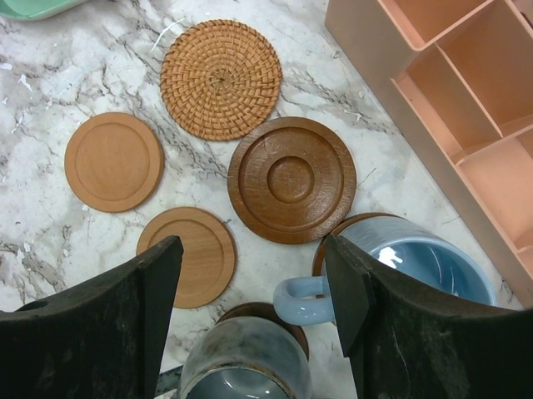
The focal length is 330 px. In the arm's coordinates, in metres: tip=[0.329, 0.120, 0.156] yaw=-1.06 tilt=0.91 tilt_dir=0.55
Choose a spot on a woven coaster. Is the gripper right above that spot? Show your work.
Woven coaster: pixel (221, 70)
Spot straight below the gripper: (265, 226)
Error right in the picture ≈ -0.037 m
Error up in the picture ≈ 0.138 m
Picture right, in the arm's axes = (cos(yaw), sin(yaw)) = (cos(-1.06), sin(-1.06)) = (0.489, -0.872)
Picture up, in the arm's axes = (-sin(yaw), cos(yaw)) = (0.872, 0.489)
Move = error right * picture right + error up * picture up = -0.037 * (0.489, -0.872) + 0.138 * (0.872, 0.489) = (0.102, 0.100) m
Goal = tip + move = (0.329, 0.120) + (0.102, 0.100) = (0.431, 0.220) m
Distance to move = sqrt(0.102^2 + 0.100^2) = 0.143 m
Lined up (within 0.02 m)? 0.143 >= 0.02, so no
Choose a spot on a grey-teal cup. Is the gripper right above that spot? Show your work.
Grey-teal cup: pixel (452, 272)
Spot straight below the gripper: (265, 226)
Error right in the picture ≈ 0.136 m
Error up in the picture ≈ -0.030 m
Picture right, in the arm's axes = (cos(yaw), sin(yaw)) = (cos(-1.06), sin(-1.06)) = (0.489, -0.872)
Picture up, in the arm's axes = (-sin(yaw), cos(yaw)) = (0.872, 0.489)
Move = error right * picture right + error up * picture up = 0.136 * (0.489, -0.872) + (-0.030) * (0.872, 0.489) = (0.040, -0.133) m
Goal = tip + move = (0.329, 0.120) + (0.040, -0.133) = (0.369, -0.013) m
Distance to move = sqrt(0.040^2 + (-0.133)^2) = 0.139 m
Lined up (within 0.02 m)? 0.139 >= 0.02, so no
